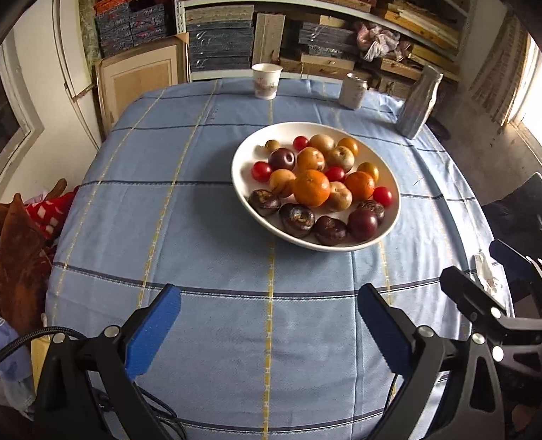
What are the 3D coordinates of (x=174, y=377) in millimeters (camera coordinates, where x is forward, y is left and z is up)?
(173, 105, -172)

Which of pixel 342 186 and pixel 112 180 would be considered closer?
pixel 342 186

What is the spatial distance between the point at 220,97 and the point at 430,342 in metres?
0.595

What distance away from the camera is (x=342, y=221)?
0.856 ft

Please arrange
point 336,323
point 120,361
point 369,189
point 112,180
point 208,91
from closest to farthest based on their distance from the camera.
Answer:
point 120,361 < point 336,323 < point 369,189 < point 112,180 < point 208,91

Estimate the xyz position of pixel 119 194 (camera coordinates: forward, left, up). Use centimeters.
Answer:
(29.4, 25.0, 4.5)

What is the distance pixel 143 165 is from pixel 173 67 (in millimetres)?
1040

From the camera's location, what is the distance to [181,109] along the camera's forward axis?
0.445 meters

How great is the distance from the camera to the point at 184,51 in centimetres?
88.8

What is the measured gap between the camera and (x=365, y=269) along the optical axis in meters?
0.262

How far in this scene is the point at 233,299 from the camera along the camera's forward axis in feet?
0.760

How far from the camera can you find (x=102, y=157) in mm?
331

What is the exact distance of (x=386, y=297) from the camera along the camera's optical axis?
0.793 feet

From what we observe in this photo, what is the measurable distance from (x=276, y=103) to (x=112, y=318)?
1.759 ft

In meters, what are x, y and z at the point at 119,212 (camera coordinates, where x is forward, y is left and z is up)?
(0.276, 0.234, 0.013)

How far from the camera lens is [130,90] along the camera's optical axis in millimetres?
947

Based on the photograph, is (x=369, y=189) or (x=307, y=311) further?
(x=369, y=189)

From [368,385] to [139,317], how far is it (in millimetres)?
251

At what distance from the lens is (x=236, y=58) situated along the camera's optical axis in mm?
1053

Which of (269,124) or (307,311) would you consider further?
(269,124)

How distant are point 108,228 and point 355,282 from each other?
1.175 feet

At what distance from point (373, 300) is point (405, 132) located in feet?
1.790

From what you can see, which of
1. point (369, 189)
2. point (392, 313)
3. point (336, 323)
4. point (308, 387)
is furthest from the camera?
point (369, 189)
